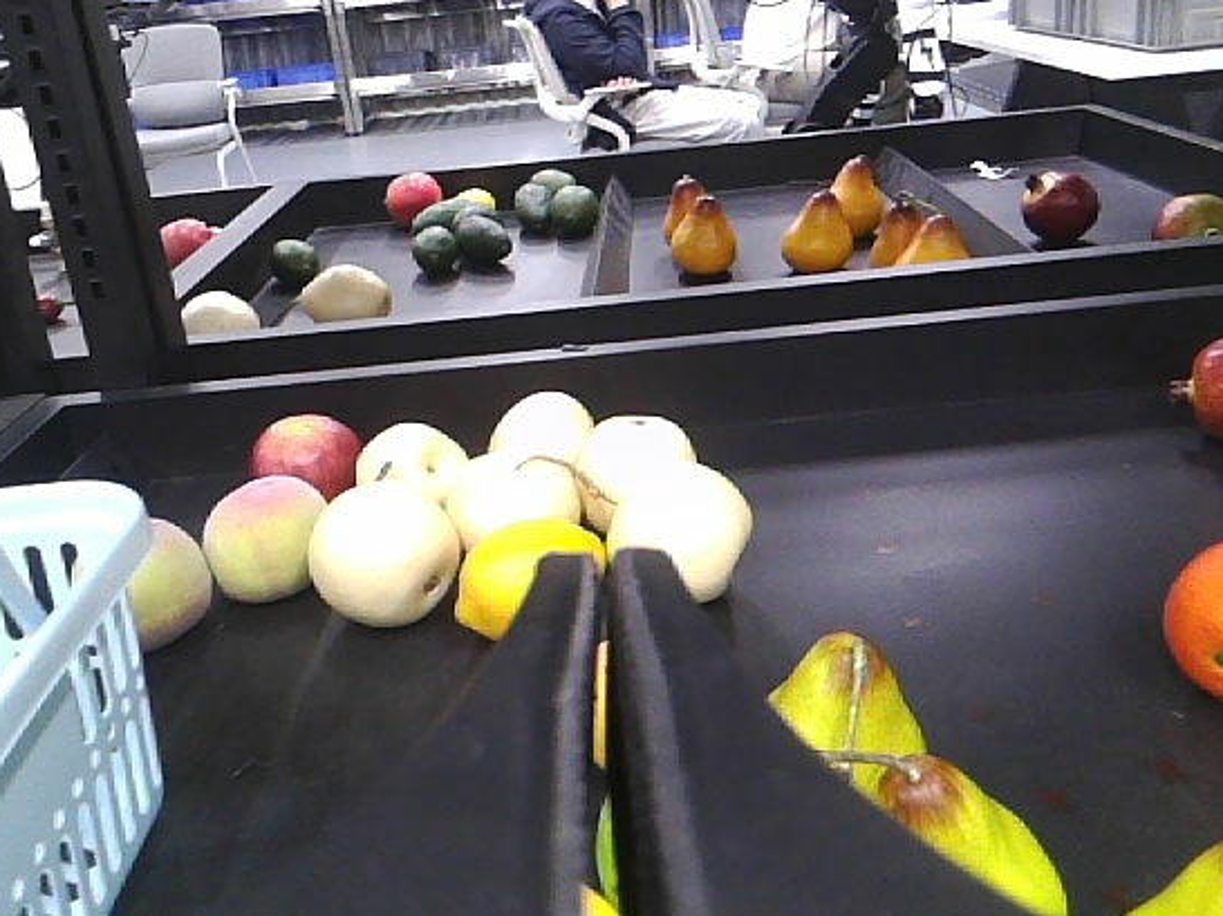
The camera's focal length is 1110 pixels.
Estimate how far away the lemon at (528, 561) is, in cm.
60.3
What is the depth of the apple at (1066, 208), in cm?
113.9
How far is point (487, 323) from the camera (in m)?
0.954
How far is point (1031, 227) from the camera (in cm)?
122.4
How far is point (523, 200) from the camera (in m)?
1.512
